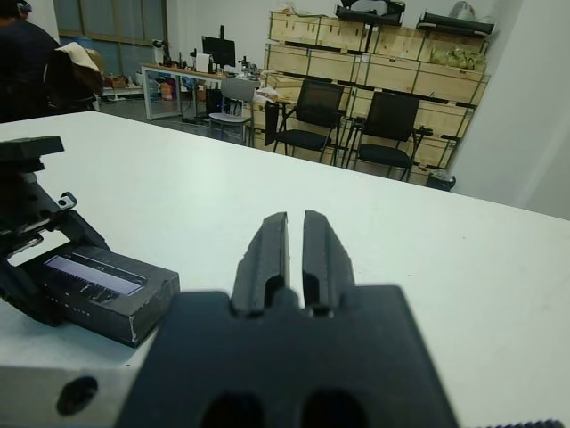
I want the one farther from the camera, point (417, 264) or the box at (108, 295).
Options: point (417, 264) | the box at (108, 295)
point (417, 264)
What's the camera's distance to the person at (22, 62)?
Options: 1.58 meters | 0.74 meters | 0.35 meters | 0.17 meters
1.58 meters
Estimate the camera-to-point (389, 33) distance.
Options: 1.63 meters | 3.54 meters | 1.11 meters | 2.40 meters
2.40 meters
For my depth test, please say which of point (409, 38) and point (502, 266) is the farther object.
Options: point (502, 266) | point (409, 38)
point (409, 38)
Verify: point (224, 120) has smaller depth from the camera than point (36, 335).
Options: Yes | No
No
